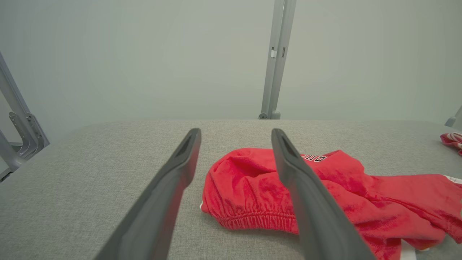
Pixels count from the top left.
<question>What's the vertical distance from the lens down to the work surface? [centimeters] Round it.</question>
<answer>around 21 cm</answer>
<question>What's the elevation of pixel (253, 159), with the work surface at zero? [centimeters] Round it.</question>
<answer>around 5 cm</answer>
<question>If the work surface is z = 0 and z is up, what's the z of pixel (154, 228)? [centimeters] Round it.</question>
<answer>around 15 cm</answer>
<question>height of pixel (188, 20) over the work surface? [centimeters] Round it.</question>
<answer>around 21 cm</answer>
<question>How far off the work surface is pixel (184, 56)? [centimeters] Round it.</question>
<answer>around 10 cm</answer>
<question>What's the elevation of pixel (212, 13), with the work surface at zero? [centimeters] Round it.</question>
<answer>around 23 cm</answer>
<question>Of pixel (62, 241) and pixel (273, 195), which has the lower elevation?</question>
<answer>pixel (62, 241)</answer>
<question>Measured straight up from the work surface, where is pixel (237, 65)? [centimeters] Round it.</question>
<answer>around 7 cm</answer>
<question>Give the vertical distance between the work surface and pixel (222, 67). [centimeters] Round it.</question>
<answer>around 6 cm</answer>
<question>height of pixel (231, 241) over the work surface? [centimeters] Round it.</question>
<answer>around 0 cm</answer>
